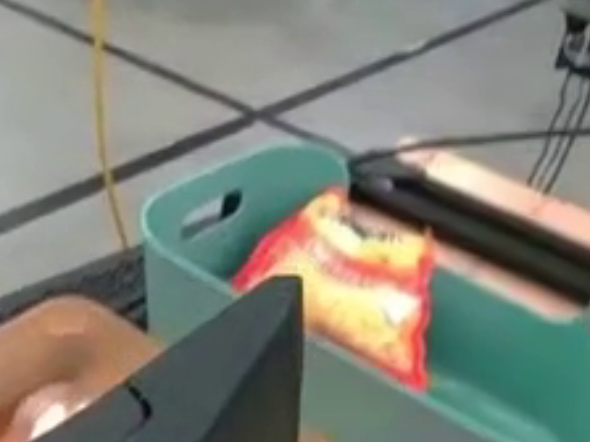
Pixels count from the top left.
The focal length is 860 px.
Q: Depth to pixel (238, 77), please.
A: 3.11 metres
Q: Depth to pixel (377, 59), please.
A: 3.55 metres
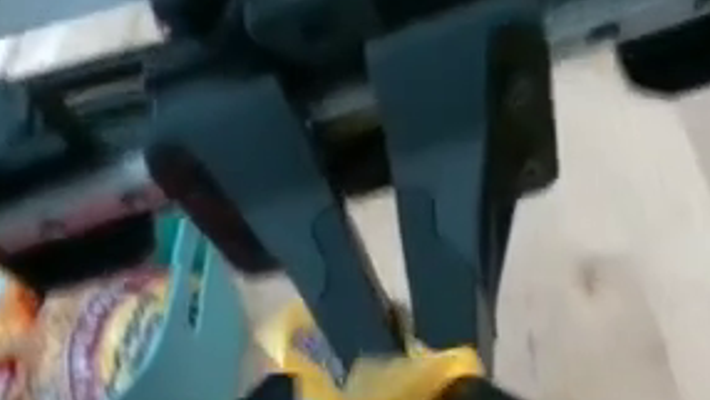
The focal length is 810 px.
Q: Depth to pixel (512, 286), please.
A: 0.43 metres
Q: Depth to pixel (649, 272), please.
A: 0.42 metres
